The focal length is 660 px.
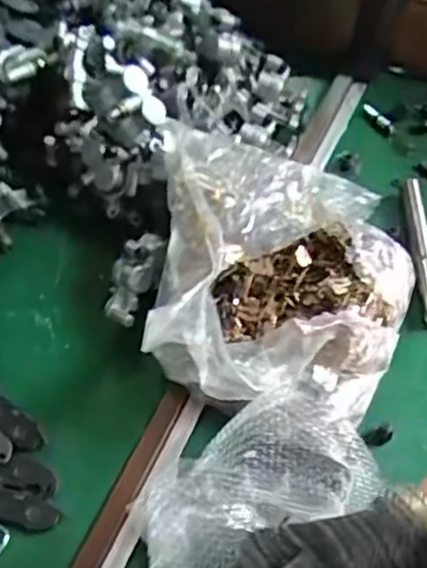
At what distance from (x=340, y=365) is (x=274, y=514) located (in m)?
0.14

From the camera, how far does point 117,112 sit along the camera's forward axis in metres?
0.69

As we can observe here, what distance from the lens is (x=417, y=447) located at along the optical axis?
571mm

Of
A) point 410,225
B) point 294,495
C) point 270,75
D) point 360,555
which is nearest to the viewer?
point 360,555

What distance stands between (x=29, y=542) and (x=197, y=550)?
20.7 centimetres

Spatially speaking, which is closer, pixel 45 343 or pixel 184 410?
pixel 184 410

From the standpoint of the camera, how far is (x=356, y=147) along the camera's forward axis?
79.5 cm

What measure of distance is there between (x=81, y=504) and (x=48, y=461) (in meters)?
0.05

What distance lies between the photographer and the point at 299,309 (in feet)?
2.00

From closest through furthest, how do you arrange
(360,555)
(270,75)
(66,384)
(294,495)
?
(360,555), (294,495), (66,384), (270,75)

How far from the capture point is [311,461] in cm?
49.6

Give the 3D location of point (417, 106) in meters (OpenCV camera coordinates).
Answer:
(0.257, -0.221, 0.842)

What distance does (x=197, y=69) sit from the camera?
756 mm

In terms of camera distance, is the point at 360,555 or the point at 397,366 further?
the point at 397,366

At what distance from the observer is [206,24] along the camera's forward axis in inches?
30.81

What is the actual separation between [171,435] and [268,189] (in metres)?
0.24

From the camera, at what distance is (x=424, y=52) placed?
83.6cm

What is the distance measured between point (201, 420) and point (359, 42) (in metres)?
0.53

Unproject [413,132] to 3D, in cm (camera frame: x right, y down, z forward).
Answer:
(24.5, -18.3, 81.4)

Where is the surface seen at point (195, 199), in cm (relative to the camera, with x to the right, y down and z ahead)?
(-1.5, -7.4, 61.4)

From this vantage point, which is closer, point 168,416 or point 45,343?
point 168,416

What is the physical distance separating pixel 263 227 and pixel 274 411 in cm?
18.4

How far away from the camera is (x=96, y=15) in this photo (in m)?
0.89
